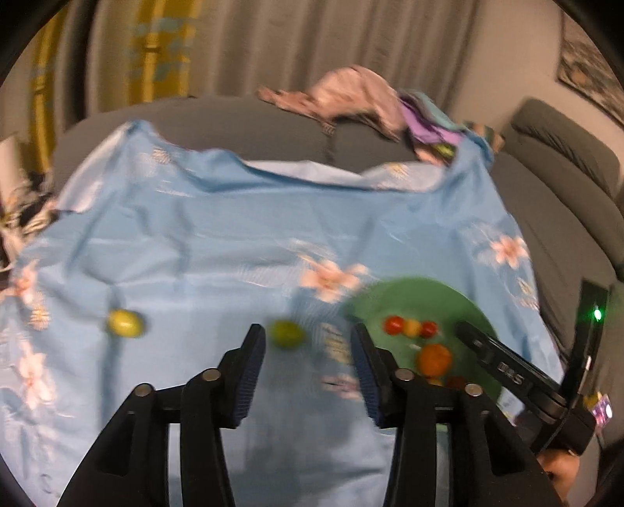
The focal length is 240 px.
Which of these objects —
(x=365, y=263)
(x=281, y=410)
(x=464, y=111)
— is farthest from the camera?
(x=464, y=111)

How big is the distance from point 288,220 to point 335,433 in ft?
1.23

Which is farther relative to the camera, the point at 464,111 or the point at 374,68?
the point at 464,111

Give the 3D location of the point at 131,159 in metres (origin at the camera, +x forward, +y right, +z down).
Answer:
(0.373, -0.387, -0.233)

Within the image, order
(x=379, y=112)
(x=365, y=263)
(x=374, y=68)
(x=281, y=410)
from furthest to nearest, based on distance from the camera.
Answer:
(x=374, y=68), (x=379, y=112), (x=365, y=263), (x=281, y=410)

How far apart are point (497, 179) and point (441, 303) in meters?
0.64

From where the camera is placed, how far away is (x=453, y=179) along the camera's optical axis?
0.56 meters

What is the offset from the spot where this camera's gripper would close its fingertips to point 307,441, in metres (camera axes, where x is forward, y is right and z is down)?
(0.072, -0.003, 0.145)

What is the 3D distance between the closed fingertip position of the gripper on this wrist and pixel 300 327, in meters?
0.15

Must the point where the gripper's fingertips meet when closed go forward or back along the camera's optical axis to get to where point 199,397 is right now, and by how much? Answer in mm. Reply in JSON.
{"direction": "back", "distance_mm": 69}

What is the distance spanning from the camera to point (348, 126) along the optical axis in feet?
1.82

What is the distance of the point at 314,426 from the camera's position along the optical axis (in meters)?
0.22

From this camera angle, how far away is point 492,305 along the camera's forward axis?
0.42 metres

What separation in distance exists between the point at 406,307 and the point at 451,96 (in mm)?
1397

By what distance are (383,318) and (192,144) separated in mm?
495

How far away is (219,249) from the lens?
14.27 inches

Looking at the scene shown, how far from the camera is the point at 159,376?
0.21 m

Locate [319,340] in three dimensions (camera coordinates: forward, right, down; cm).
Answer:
(27.4, 1.0, 8.6)

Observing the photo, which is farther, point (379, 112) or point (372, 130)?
point (372, 130)

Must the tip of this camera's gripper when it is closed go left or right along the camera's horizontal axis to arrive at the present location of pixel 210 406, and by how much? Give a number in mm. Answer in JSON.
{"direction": "left", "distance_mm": 30}

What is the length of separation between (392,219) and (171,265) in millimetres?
442

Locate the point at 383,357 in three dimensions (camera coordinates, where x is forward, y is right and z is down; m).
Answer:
(0.090, 0.030, 0.036)

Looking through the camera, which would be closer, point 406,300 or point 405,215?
point 406,300

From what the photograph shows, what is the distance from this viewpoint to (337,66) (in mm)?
757

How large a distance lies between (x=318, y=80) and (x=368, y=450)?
116.1 centimetres

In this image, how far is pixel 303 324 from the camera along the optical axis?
296mm

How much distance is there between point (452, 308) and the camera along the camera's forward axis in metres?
0.31
